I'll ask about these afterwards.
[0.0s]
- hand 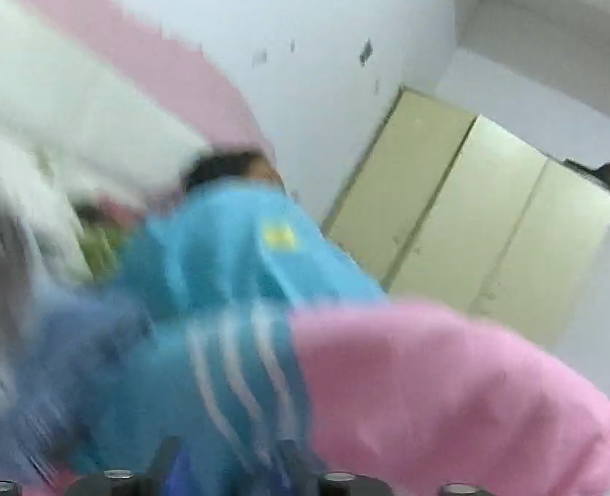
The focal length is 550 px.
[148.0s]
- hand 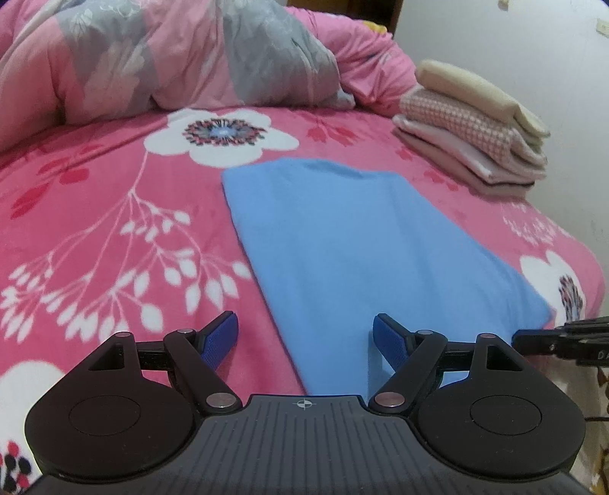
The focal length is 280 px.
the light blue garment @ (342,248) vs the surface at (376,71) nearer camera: The light blue garment @ (342,248).
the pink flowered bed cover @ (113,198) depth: 0.23 m.
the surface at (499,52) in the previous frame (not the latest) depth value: 2.61 m.
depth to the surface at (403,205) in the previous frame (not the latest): 2.20 m.
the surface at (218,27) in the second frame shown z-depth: 0.38 m.
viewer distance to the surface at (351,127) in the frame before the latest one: 2.07 m.
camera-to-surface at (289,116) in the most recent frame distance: 0.52 m.
